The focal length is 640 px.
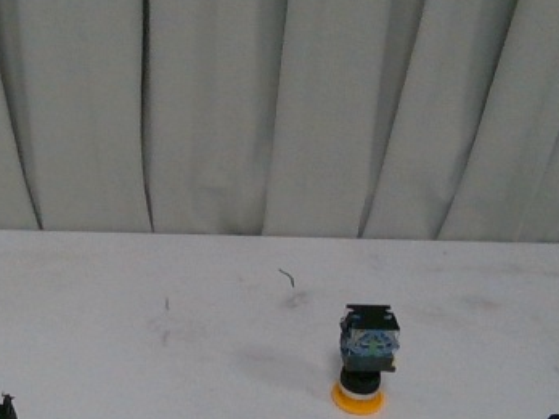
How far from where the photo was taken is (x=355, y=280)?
63.6cm

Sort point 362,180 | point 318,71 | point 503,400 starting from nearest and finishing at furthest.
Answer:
point 503,400 < point 318,71 < point 362,180

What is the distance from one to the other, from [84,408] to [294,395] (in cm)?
15.7

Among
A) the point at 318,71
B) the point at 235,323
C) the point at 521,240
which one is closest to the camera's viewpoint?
the point at 235,323

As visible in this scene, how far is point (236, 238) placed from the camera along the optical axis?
696mm

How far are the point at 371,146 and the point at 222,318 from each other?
0.228m

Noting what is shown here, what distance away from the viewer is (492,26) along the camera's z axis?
1.993ft

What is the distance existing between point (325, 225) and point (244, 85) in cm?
17.7

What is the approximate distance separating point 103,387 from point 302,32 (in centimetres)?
34.3

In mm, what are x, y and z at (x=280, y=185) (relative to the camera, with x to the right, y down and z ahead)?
(-1, -23, 661)

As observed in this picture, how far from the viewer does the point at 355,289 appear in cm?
62.0

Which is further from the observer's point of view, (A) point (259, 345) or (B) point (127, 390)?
(A) point (259, 345)

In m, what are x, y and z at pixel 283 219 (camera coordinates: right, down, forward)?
(0.003, 0.011, 0.687)

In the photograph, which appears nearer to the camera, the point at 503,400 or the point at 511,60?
the point at 503,400

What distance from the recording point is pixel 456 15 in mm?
591

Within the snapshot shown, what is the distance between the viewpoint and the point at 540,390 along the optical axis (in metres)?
0.510

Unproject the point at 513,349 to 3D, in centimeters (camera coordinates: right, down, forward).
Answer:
(19.7, 12.0, 55.7)

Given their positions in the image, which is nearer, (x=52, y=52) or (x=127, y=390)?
(x=127, y=390)

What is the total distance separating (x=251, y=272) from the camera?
63.5 cm

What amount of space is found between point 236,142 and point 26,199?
0.231 meters

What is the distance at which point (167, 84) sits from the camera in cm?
60.0

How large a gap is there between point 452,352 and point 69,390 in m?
0.313

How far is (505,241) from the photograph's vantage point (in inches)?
28.86
